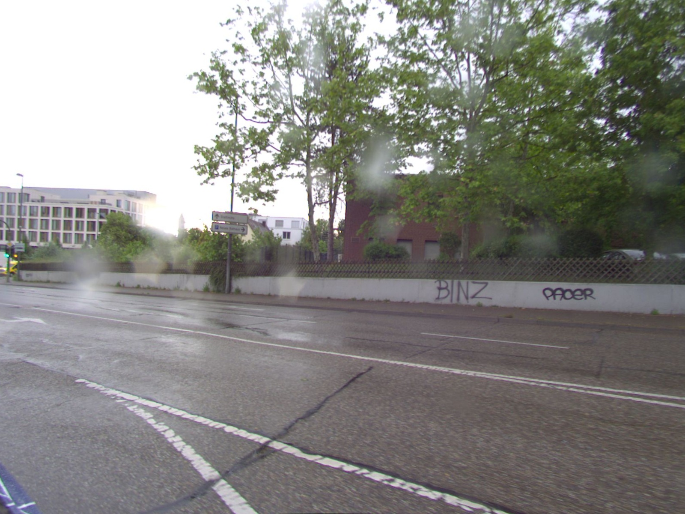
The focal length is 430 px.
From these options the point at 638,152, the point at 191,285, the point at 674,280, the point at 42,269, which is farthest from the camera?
the point at 42,269

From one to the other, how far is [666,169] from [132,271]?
28123 mm

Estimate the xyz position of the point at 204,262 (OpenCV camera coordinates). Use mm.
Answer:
(-7895, 301, 24171)

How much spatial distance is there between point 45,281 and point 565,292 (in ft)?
130

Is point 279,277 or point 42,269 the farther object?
point 42,269

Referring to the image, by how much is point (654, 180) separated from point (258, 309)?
41.4 feet

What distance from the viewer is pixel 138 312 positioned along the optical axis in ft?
44.5

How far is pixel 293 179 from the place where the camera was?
20971 mm

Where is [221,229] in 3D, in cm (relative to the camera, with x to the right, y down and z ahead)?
(-610, -133, 2121)

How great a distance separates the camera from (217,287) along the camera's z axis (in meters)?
22.2

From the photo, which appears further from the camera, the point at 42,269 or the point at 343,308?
the point at 42,269

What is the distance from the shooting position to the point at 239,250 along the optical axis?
77.6 feet

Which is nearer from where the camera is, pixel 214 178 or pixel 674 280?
pixel 674 280

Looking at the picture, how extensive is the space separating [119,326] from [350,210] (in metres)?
26.3

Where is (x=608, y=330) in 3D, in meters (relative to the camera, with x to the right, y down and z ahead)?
(6.27, 1.68, 10.29)

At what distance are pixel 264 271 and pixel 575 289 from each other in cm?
1313

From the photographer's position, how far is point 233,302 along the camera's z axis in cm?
1812

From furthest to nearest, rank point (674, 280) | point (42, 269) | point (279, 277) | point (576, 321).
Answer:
point (42, 269) → point (279, 277) → point (674, 280) → point (576, 321)

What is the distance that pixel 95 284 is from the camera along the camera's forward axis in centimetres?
3073

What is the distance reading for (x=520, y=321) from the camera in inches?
459

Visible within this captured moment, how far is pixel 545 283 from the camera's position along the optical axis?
44.9 feet

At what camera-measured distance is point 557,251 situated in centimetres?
1689

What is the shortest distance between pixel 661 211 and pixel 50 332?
1615cm
